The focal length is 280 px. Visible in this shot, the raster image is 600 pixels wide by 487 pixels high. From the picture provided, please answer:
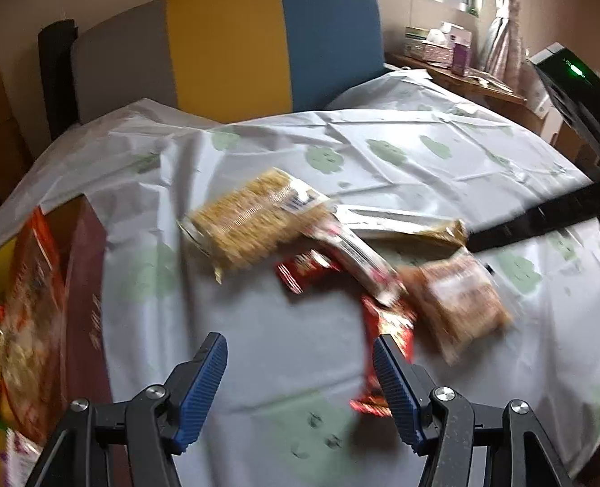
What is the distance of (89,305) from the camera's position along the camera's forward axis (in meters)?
0.142

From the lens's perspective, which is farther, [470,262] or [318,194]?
[318,194]

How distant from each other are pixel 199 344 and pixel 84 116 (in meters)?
0.954

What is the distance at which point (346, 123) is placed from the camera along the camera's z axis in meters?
0.379

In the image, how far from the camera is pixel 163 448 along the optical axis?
0.156ft

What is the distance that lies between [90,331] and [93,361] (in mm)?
20

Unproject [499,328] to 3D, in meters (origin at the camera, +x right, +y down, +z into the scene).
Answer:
(0.143, 0.058, 0.153)

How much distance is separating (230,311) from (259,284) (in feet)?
0.090

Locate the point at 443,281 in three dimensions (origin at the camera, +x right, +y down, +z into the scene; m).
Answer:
(0.091, 0.023, 0.158)

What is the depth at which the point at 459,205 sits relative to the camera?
0.836 ft

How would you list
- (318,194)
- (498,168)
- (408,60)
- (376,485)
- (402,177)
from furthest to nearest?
(408,60), (498,168), (402,177), (318,194), (376,485)

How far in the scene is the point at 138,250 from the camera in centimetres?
20.5

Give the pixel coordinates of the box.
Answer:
(30, 308)

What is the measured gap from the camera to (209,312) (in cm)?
16.6

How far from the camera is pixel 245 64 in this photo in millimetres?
722

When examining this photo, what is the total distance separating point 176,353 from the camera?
0.152m

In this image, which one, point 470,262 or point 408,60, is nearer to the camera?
point 470,262

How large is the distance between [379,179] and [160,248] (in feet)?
0.726
